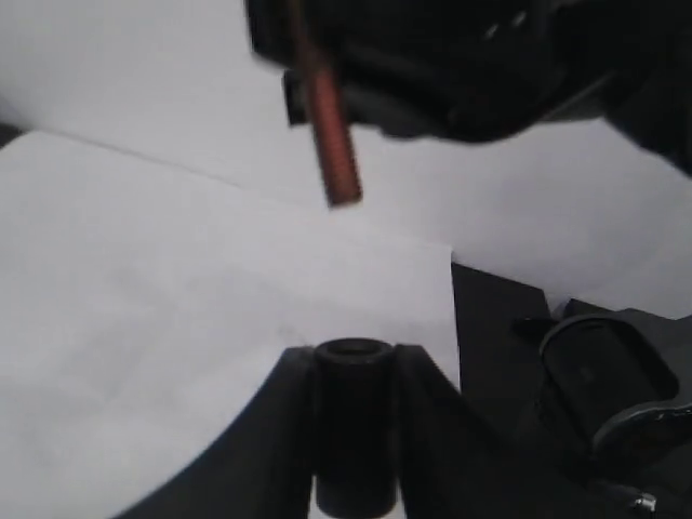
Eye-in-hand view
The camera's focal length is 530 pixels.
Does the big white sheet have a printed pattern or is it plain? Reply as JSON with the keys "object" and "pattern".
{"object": "white sheet", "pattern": "plain"}
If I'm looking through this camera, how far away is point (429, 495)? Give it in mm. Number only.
75
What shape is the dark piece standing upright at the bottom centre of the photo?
a cylinder
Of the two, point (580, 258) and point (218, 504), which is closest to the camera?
point (218, 504)
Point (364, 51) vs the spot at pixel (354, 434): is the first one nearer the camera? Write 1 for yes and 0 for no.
0
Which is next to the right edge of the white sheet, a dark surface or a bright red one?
a dark surface
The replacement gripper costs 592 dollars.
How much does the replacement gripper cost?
The replacement gripper costs 592 dollars.
